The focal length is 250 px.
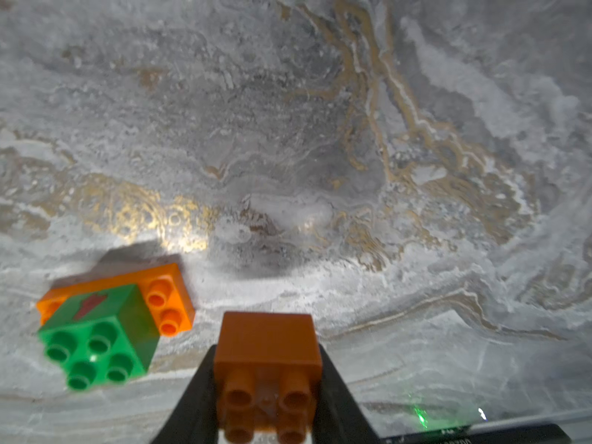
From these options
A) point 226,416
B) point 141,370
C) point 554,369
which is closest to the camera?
point 226,416

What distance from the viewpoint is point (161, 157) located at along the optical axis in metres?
0.095

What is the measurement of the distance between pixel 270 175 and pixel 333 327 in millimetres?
92

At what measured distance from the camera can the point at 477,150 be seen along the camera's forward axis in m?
0.120

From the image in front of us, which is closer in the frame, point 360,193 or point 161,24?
point 161,24

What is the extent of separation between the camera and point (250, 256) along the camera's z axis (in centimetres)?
12.1

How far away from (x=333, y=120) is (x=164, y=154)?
7.0 cm

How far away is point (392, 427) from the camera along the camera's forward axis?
0.197m

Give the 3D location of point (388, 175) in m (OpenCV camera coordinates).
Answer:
(0.041, -0.020, 0.117)

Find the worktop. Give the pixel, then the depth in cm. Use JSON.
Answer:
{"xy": [269, 115], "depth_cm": 9.8}

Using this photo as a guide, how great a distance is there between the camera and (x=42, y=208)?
94mm

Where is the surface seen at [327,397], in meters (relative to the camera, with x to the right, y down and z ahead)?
(0.008, 0.045, 0.071)

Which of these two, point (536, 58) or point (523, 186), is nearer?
point (536, 58)

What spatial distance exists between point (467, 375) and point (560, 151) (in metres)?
0.139

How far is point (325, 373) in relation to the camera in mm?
78

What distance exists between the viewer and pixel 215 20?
8.2 centimetres

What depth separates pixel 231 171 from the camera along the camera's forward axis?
0.103 m

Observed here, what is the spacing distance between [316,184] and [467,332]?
13.6 centimetres
